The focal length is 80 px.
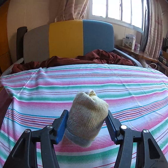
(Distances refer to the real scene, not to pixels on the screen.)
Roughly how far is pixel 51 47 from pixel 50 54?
88 mm

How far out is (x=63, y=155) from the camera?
0.085m

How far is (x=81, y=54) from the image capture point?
2.776 feet

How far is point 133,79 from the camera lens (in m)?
0.289

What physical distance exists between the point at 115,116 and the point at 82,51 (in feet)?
2.655

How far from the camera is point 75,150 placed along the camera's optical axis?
0.095 m

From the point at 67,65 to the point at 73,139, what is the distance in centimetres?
33.3

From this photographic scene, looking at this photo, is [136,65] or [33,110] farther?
[136,65]

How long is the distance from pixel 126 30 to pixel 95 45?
0.786m

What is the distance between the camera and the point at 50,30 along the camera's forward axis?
692 millimetres

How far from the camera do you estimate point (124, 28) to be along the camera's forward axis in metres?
0.969

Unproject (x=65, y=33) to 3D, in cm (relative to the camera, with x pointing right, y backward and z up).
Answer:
(-20.8, -72.9, 55.1)

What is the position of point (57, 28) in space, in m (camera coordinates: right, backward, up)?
(-0.297, -0.698, 0.628)

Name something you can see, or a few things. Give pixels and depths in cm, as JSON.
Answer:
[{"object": "striped bedsheet", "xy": [112, 82], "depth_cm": 25.8}, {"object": "headboard", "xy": [66, 37], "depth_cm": 74.7}, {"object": "rolled sock", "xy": [88, 119], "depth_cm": 8.7}]

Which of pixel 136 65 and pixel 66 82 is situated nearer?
pixel 66 82

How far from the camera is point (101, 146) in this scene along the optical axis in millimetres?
101

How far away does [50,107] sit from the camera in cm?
16.8
